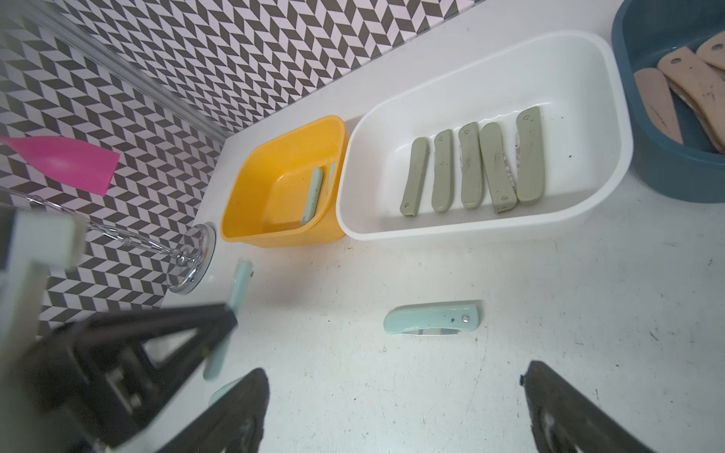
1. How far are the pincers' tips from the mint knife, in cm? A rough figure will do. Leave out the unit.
16
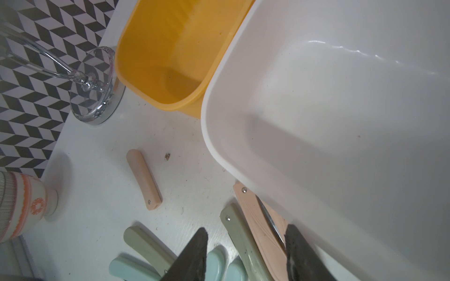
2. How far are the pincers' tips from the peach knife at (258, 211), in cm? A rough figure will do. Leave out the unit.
7
